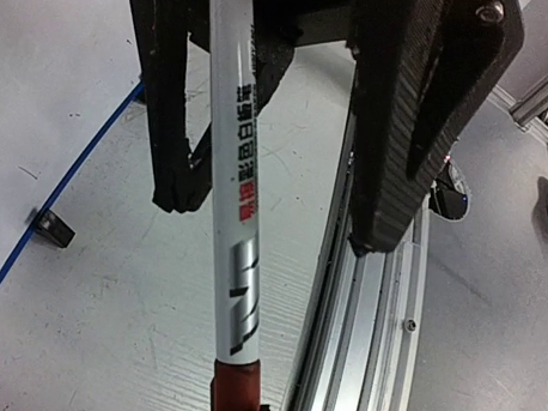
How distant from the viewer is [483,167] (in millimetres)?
514

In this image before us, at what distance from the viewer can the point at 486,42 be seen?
89mm

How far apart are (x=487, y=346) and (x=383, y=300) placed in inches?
5.73

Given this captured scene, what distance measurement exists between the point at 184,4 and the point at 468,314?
390 millimetres

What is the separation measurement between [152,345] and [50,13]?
240mm

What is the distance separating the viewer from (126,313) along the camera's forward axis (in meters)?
0.266

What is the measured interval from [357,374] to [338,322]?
0.147 feet

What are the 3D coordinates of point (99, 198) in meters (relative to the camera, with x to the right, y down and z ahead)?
(-0.135, -0.006, 0.297)

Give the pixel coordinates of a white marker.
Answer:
[233,185]

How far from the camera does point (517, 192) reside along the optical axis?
0.526m

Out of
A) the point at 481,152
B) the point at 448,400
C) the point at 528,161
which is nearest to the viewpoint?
the point at 448,400

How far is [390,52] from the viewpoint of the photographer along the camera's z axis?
2.53 inches

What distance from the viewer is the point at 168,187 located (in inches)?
4.54

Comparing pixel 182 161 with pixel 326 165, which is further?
pixel 326 165

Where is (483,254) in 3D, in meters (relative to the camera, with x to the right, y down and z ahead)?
(0.245, 0.054, 0.430)

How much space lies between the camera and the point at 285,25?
13.9cm

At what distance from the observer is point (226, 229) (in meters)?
0.085
